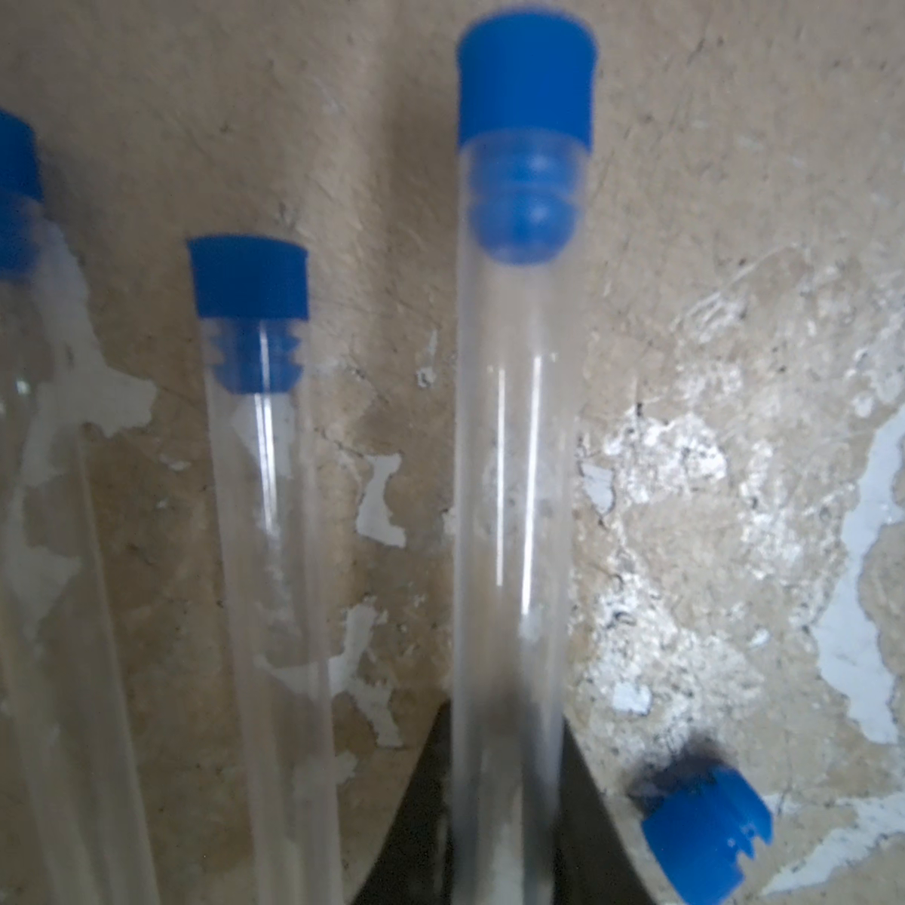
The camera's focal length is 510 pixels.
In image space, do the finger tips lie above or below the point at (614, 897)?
The finger tips appear above the point at (614, 897) in the photo.
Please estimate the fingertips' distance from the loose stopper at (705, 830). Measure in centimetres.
I'd put it at 4.0cm.
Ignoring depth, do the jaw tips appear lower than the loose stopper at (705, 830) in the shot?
No.
